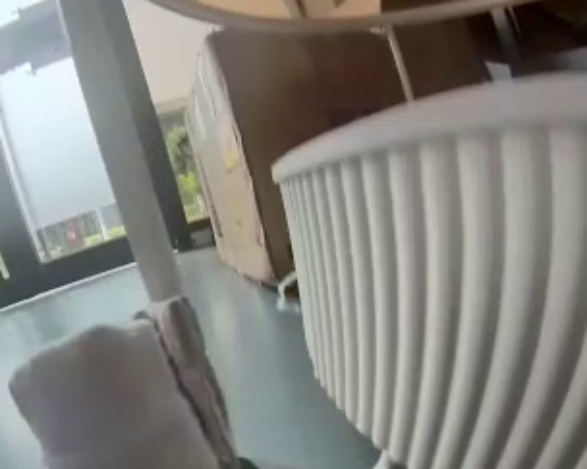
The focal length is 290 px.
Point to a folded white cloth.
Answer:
(138, 442)

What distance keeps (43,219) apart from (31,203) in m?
0.101

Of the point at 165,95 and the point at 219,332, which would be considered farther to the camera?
the point at 165,95

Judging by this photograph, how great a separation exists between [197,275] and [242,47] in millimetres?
604

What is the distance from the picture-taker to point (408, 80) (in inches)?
19.64

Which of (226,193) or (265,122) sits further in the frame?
(226,193)

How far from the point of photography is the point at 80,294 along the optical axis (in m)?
0.930

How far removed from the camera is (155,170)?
4.282ft

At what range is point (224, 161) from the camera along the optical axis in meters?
0.595

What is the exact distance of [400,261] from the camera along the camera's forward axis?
0.095 meters

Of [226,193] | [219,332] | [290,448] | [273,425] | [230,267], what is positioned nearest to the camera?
[290,448]

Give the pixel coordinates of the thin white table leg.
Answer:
[402,62]

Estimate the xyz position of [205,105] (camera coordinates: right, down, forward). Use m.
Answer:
(-0.170, -0.281, 0.602)

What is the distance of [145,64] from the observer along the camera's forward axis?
4.281ft

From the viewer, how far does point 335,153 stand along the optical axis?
0.374 feet

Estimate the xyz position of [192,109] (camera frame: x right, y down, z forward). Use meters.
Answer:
(-0.246, -0.342, 0.742)

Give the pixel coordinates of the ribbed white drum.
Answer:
[560, 307]

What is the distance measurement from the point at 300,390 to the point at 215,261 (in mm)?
774

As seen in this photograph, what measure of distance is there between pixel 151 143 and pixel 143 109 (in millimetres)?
176

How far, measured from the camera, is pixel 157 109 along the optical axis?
4.408ft
